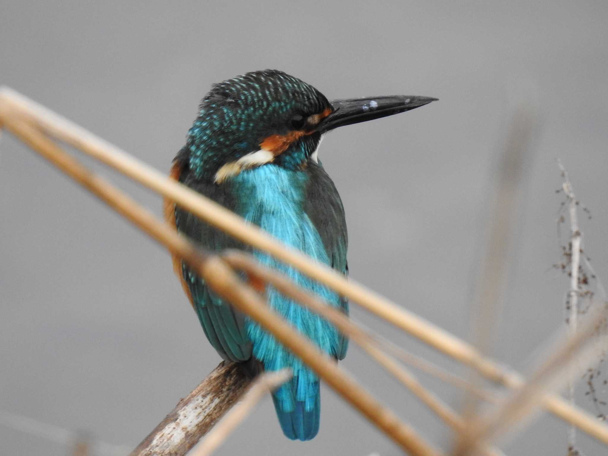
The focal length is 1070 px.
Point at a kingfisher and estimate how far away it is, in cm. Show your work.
Position in the image: (276, 200)
Edges: (270, 70), (289, 438)
Size in the image = √((289 − 270)² + (438 − 70)²) = 368 px
Physical size ≈ 12.5 cm
Distance from the camera = focal length × physical size / size in the image = 1070 × 12.5 / 368 = 36.3 cm
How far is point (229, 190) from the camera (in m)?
0.357
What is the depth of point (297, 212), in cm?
35.2
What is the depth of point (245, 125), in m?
0.363
